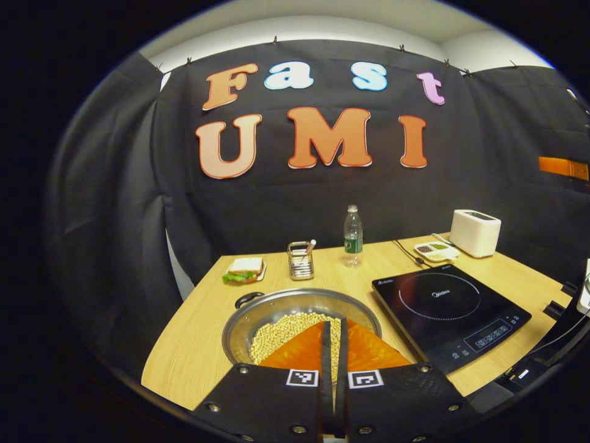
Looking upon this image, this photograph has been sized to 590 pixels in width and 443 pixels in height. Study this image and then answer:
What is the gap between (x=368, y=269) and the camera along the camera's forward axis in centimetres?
60.1

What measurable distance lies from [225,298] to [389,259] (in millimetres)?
569

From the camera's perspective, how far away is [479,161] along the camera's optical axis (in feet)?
2.41

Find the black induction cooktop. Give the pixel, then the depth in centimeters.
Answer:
[450, 311], 26.4 centimeters

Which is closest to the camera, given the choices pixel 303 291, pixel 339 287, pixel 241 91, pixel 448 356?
pixel 448 356

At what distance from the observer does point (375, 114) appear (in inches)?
28.69

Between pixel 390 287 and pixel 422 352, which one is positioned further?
pixel 390 287

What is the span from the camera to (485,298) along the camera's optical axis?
24.3cm

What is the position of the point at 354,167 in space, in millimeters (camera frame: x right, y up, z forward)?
(259, 275, 816)

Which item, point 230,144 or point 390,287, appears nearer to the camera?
point 390,287

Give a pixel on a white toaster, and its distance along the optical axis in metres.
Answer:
(475,232), 0.479 metres

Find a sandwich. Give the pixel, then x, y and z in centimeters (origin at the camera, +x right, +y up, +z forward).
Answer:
[243, 269], at (-16.9, -17.1, 59.8)

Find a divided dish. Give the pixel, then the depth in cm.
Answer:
(436, 250), 59.6 cm

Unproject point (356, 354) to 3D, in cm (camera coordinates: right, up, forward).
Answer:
(3.1, -8.7, 8.5)

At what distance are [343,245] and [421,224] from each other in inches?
17.40

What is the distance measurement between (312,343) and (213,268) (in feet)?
2.33

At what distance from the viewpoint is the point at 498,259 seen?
42.0 centimetres

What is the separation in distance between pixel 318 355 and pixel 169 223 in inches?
40.73

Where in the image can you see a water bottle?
(353, 235)

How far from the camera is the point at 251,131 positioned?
78.4cm

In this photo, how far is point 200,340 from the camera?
1.089ft

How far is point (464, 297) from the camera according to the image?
0.923 ft

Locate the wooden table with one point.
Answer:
[185, 351]
